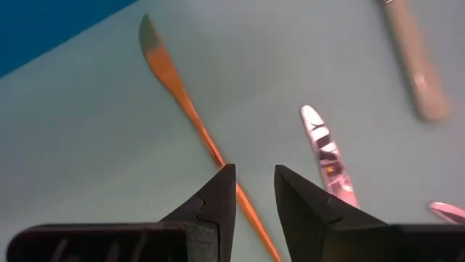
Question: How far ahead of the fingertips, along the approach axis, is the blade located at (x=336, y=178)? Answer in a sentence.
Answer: Looking down the gripper's axis, the fingertips are behind the blade located at (x=336, y=178) by 6 centimetres.

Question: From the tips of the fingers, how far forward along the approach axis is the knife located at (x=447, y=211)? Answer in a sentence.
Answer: The remaining forward travel before the fingers are even with the knife located at (x=447, y=211) is 6 centimetres.

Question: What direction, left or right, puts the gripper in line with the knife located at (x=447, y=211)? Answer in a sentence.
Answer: From the hand's current position, the knife located at (x=447, y=211) is to the right.

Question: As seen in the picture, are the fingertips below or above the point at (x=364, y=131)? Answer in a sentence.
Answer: In the picture, the fingertips are below the point at (x=364, y=131).

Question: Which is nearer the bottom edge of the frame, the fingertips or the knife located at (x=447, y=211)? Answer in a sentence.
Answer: The knife located at (x=447, y=211) is nearer the bottom of the frame than the fingertips.

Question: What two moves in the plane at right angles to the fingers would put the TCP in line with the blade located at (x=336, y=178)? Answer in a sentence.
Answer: You point straight at the blade located at (x=336, y=178) after moving 7 centimetres right and 4 centimetres down.

